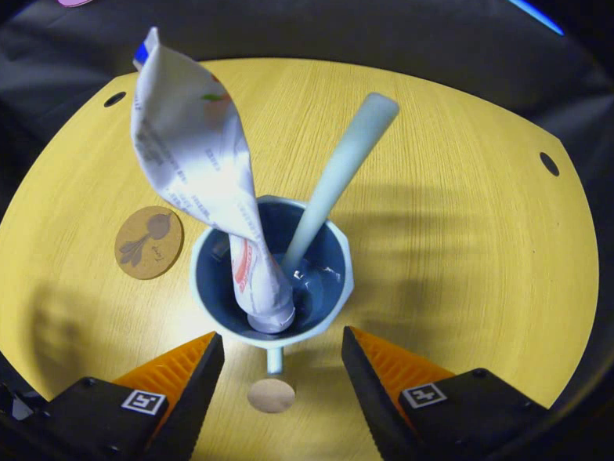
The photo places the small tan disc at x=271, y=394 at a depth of 8.3 centimeters.
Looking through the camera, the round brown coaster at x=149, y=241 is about 20.9 centimeters away.
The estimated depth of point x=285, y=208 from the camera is 12.5 centimeters.
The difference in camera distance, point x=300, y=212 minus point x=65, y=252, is -7.2 centimeters.
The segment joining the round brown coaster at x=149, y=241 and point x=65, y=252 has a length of 14.2 centimeters.
